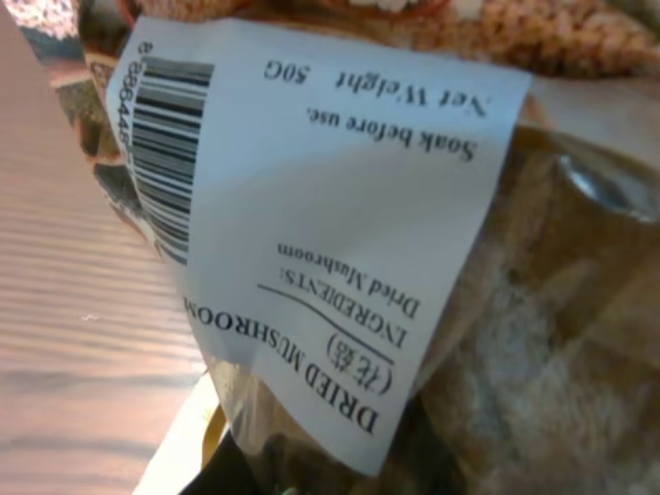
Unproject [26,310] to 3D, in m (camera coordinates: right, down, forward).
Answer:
(-0.148, 0.031, 0.214)

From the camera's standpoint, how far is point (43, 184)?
0.197 meters

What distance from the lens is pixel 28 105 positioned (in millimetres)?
187

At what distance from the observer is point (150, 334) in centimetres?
22.0

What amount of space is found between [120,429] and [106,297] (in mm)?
77

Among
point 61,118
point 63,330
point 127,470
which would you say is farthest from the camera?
point 127,470

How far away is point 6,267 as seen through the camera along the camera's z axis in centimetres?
20.7

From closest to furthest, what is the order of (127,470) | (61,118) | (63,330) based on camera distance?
(61,118), (63,330), (127,470)

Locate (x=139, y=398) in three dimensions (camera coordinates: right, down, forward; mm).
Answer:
(-100, 79, 230)

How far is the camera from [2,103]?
186 millimetres

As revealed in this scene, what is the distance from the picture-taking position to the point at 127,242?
0.206 metres

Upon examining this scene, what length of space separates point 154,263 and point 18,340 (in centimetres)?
8.3

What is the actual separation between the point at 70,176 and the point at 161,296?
67 millimetres

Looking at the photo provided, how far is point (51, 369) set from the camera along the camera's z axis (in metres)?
0.224

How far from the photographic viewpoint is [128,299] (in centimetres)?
21.4

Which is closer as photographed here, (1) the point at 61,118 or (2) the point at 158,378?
(1) the point at 61,118

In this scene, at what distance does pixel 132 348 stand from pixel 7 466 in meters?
0.107

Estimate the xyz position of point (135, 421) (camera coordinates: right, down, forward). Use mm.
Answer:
(-104, 93, 234)

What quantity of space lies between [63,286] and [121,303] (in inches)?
1.11

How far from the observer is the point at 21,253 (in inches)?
8.09

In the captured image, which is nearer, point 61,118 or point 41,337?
point 61,118

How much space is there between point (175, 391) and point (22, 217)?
11.1 centimetres

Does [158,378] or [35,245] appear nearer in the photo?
[35,245]
